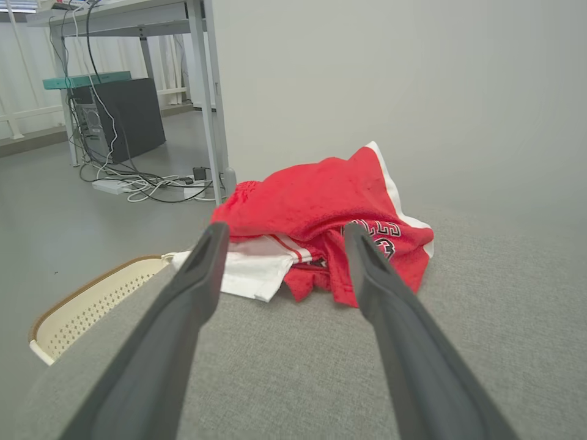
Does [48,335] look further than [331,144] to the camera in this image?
No

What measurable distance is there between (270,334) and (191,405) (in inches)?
3.01

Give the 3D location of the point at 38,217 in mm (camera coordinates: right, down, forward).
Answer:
(-1135, -12, 1298)

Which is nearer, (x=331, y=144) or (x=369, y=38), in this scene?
(x=369, y=38)

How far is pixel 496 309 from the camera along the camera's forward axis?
0.258m

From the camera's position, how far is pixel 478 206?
2.257ft

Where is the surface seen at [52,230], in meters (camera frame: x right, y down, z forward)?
(-0.985, 0.044, 1.194)

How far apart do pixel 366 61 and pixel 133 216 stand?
1102mm

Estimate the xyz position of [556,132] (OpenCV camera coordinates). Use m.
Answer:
(0.519, -0.173, 0.562)

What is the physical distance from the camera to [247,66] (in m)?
0.803

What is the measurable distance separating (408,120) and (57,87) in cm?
167.1

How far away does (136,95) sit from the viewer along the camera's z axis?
175.2 cm

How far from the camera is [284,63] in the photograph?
0.755 m

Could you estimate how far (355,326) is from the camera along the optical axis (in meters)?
0.253

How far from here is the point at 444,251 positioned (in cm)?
33.6

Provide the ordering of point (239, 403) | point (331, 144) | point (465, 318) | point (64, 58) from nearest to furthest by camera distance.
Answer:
point (239, 403), point (465, 318), point (331, 144), point (64, 58)

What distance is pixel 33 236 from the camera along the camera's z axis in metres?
1.159

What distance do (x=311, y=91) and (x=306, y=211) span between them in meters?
0.582

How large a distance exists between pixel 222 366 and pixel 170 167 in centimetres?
165.2

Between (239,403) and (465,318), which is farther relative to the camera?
(465,318)

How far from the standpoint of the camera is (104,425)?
0.168ft

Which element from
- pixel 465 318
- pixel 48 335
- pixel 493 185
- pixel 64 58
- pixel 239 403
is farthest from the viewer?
pixel 64 58

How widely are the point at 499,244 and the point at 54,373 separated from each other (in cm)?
47.4
